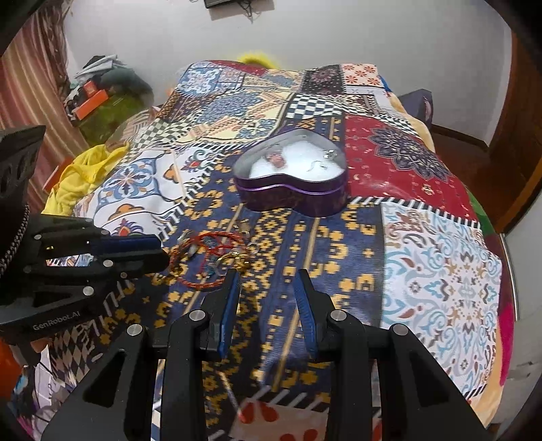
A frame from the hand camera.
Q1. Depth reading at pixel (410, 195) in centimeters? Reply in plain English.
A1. I'd estimate 15.4 centimeters.

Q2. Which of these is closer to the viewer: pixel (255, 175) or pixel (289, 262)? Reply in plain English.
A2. Pixel (289, 262) sits closer.

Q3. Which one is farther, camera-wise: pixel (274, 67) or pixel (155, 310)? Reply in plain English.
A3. I think pixel (274, 67).

